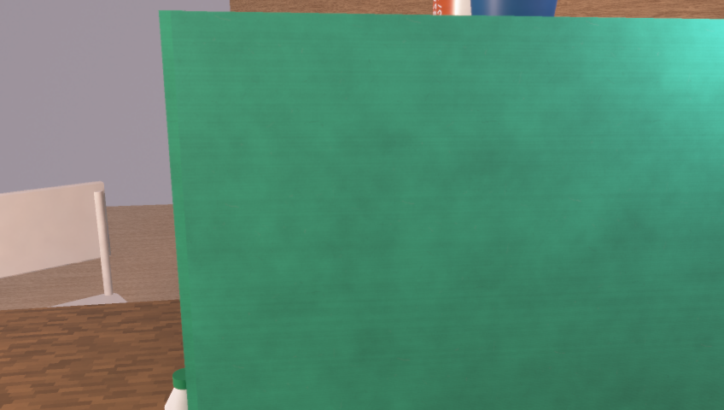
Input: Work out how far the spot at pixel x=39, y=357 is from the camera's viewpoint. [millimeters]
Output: 1051 mm
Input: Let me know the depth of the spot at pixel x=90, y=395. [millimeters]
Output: 938 mm
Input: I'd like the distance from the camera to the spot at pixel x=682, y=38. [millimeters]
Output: 427 mm
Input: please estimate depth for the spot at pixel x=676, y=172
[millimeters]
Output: 453 mm
